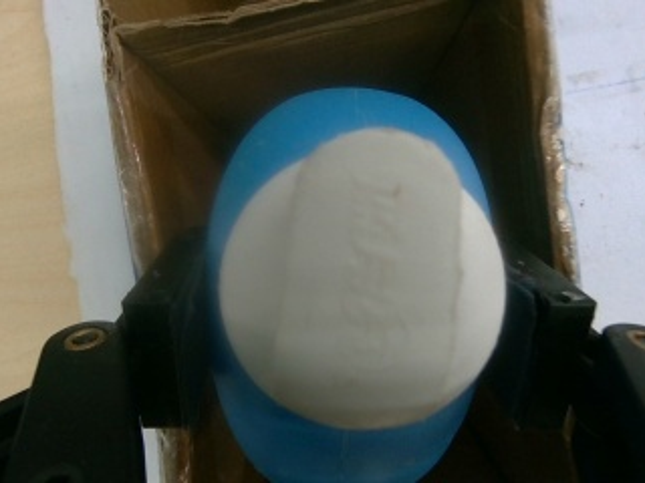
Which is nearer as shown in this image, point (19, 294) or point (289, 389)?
point (289, 389)

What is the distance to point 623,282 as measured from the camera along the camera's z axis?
0.837 feet

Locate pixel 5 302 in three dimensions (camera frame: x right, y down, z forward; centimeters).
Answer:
(-22.3, 4.3, 29.2)

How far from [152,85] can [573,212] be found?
236 millimetres

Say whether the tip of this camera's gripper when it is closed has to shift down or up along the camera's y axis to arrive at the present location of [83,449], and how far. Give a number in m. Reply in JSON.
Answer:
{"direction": "down", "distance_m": 0.017}

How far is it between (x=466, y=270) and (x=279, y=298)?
1.17 inches

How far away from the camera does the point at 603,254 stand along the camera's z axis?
25.6 centimetres

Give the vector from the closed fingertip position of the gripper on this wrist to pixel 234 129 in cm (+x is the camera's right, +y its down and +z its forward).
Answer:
(-3.8, -5.2, 6.0)

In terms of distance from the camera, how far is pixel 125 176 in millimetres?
106

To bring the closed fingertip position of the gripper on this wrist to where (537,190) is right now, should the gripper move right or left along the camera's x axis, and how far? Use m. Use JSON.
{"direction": "right", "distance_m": 0.046}

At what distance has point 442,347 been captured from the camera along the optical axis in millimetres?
70

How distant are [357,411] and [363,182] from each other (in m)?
0.036

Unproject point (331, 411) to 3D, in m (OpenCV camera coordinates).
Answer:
(0.001, 0.027, 0.070)

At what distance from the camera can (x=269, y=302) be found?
6.9cm

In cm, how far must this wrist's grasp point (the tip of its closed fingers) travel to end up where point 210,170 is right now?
7.0

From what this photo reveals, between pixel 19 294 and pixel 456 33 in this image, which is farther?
pixel 19 294

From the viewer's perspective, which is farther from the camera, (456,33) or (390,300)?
(456,33)

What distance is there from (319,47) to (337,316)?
90 mm

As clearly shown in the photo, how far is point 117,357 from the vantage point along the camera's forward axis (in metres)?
0.066

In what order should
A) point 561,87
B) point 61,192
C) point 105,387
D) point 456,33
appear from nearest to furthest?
point 105,387 < point 456,33 < point 561,87 < point 61,192

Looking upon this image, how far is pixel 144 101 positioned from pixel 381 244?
83mm

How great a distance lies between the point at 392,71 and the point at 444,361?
112 mm

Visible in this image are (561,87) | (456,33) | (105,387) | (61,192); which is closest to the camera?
(105,387)

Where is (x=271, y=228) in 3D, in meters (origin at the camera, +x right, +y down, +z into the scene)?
(-0.008, -0.002, 0.069)

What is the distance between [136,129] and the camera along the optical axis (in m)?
0.107

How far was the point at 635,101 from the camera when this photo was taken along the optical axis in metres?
0.256

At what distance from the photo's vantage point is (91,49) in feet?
0.916
